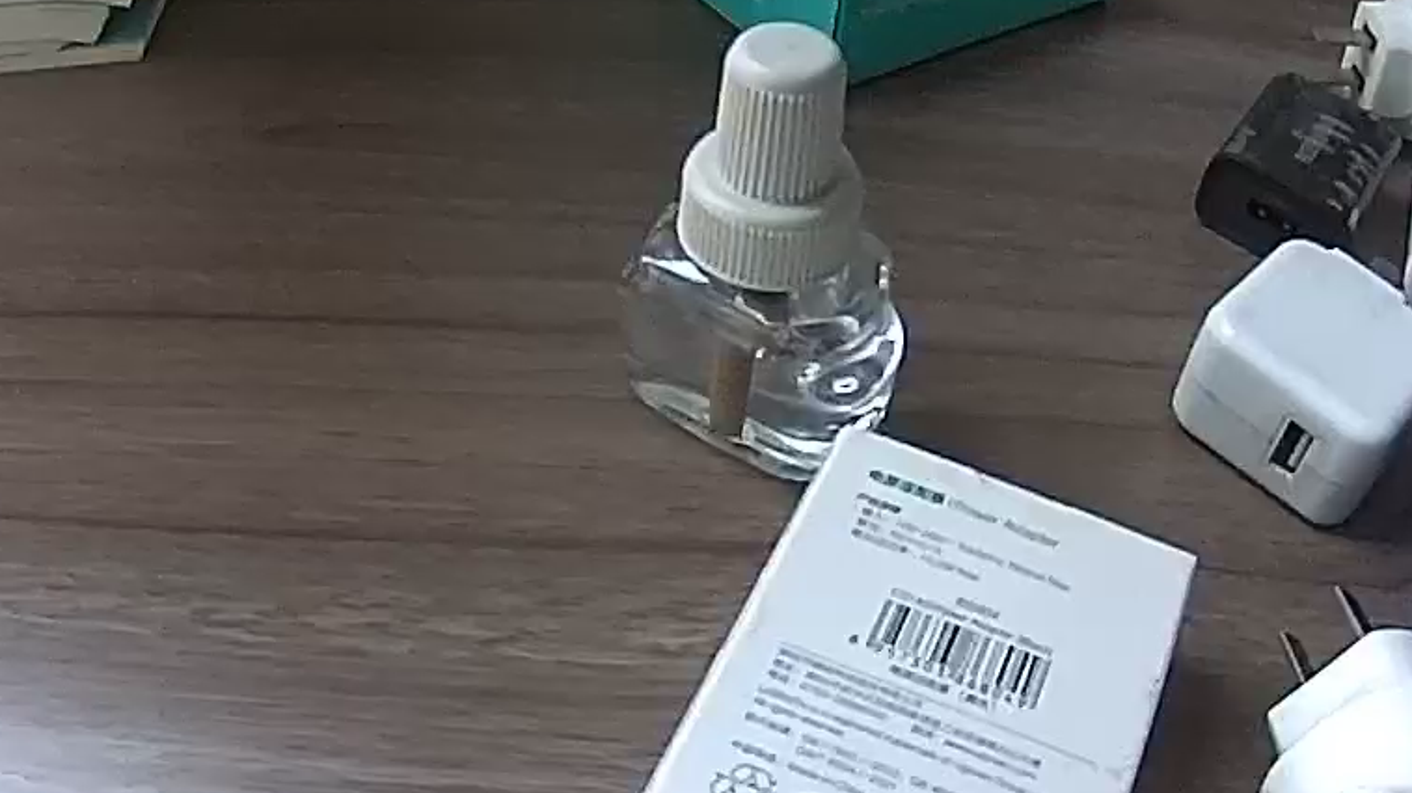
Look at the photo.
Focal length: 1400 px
the ribbed white cap at (772,190)_width ... 2.4 cm
measured depth of the ribbed white cap at (772,190) ... 19.7 cm
